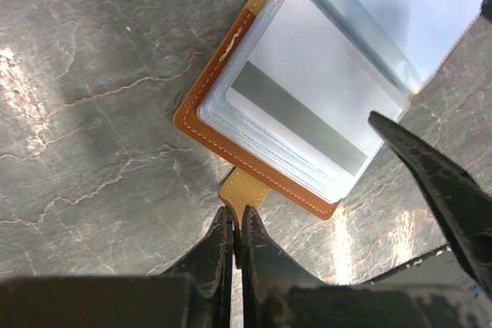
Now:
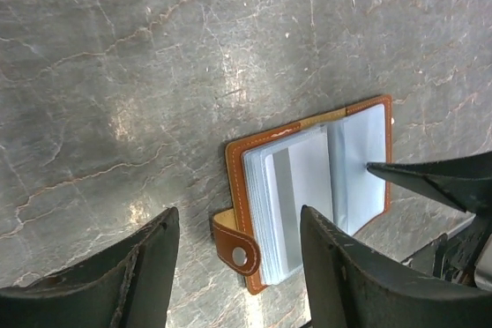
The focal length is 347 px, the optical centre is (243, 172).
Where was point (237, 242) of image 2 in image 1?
moved
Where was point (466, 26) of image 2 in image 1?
out of view
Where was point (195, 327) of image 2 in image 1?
hidden
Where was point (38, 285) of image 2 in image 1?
on the gripper
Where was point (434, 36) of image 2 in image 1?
out of view
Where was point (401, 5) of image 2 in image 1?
out of view
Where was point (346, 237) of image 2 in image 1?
on the gripper
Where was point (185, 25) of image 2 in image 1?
out of view
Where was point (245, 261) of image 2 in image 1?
moved
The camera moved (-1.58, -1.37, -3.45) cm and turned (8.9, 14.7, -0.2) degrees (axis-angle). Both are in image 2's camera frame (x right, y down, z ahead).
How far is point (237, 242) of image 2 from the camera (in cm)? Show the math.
In image 1: it moved, so can't triangulate
Depth by eye ≈ 18.5 cm
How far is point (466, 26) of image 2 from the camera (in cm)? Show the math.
In image 1: out of view, so can't triangulate
Depth by eye ≈ 33.6 cm
